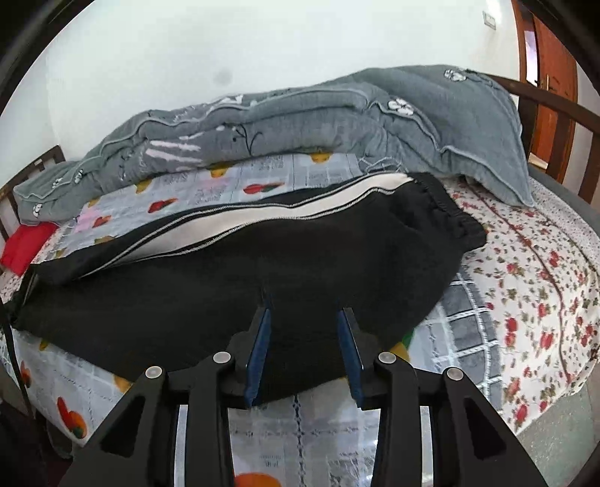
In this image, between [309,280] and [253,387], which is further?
[309,280]

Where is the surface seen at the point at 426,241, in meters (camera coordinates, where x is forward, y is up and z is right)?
(0.198, 0.013, 0.116)

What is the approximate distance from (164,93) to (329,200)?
0.815 m

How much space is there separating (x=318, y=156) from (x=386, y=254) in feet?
1.173

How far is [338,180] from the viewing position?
0.438 metres

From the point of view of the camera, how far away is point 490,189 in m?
0.331

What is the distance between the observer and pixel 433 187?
275 mm

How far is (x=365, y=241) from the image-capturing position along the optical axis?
0.816 ft

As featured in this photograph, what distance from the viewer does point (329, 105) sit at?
413 mm

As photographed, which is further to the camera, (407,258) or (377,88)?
(377,88)

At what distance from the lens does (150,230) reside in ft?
0.849

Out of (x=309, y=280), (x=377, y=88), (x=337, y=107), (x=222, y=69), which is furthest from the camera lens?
(x=222, y=69)

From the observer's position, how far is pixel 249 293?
0.217 metres

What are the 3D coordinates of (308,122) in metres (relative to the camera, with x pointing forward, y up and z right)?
(0.437, 0.284, 0.009)

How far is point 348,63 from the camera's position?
1.831 ft

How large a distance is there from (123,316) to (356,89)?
0.597 m

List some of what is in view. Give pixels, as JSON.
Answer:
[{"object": "bed", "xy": [524, 299]}, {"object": "white wall", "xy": [187, 57]}]

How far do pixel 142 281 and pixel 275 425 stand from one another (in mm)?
234
